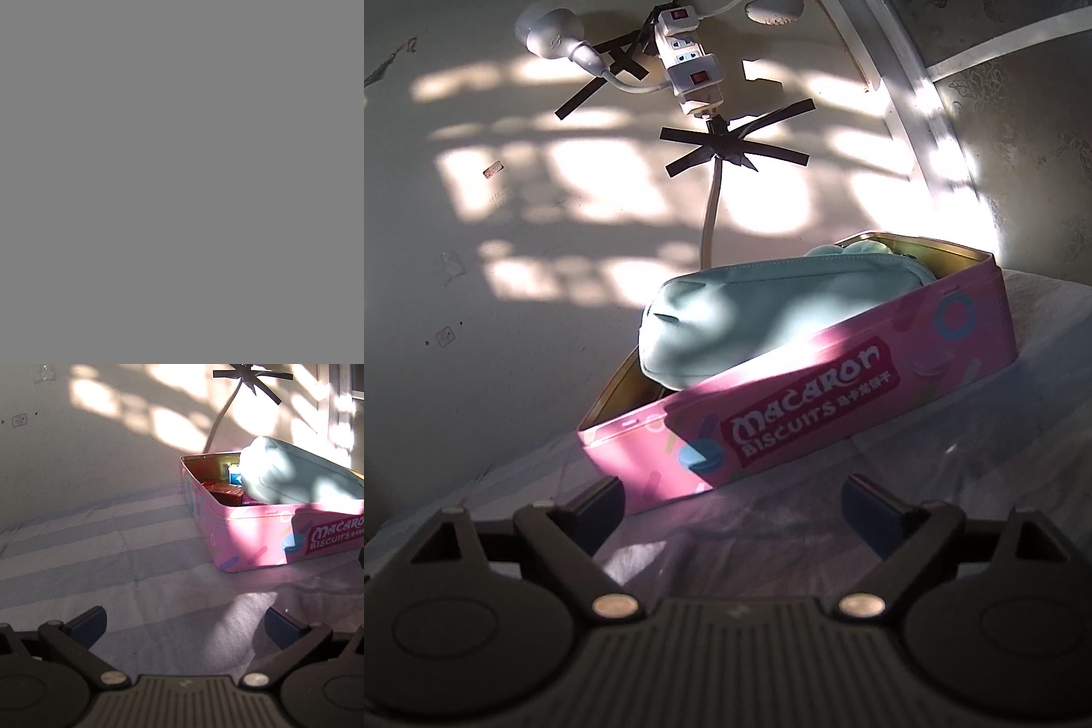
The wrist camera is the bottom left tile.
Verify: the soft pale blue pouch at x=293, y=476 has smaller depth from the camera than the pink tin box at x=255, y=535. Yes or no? No
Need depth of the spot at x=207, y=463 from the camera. 487 mm
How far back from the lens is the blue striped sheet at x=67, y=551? 314 mm
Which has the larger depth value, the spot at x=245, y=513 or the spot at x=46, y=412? The spot at x=46, y=412
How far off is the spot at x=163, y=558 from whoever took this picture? 278 mm
